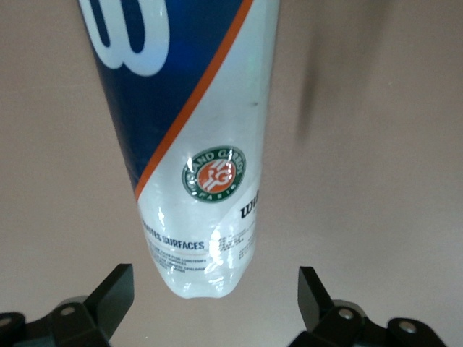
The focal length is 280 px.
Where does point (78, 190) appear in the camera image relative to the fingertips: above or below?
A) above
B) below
A

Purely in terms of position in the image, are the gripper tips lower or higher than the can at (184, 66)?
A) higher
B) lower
B

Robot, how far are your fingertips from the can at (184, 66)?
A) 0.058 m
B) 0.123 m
B

